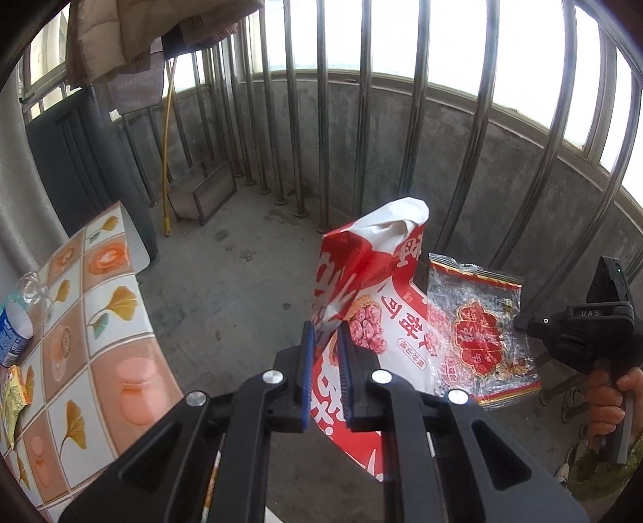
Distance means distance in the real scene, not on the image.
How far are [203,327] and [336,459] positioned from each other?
0.54 metres

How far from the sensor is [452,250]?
2.277 ft

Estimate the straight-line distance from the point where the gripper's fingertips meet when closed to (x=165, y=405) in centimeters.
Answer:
13.3

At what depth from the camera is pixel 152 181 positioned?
1.14 m

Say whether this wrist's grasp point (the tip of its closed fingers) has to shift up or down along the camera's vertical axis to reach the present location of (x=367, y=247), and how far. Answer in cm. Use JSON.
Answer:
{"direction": "up", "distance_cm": 4.6}

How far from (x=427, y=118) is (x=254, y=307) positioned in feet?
2.45

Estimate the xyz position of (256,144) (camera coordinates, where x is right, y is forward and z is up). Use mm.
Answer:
(-300, 995, 580)

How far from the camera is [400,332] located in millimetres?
172

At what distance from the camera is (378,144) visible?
69.5cm

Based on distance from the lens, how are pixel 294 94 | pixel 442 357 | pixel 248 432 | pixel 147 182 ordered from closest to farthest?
pixel 248 432
pixel 442 357
pixel 294 94
pixel 147 182

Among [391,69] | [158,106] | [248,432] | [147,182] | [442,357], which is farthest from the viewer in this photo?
[147,182]

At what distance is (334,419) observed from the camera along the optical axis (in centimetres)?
13.6

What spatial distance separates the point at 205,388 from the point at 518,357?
0.68 meters

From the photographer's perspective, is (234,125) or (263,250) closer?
(263,250)

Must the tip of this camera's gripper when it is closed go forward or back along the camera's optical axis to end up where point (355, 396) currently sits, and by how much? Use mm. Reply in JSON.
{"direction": "back", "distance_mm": 60}

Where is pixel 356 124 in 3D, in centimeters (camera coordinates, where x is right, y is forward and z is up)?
(11.4, 70.9, 48.6)

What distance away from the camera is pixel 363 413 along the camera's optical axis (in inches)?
2.54

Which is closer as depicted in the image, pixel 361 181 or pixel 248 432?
pixel 248 432

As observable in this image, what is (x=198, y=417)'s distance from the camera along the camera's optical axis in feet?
0.18

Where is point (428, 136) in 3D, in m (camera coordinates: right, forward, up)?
(0.290, 0.557, 0.366)

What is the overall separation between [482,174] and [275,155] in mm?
785

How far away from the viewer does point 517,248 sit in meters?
0.52

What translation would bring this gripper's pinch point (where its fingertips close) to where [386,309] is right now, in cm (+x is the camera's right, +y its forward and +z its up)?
(4.7, 4.0, 0.7)

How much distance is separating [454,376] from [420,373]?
0.03 m

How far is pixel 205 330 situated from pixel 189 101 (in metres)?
1.25

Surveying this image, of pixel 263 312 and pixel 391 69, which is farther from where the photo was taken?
pixel 263 312

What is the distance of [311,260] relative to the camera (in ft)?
2.84
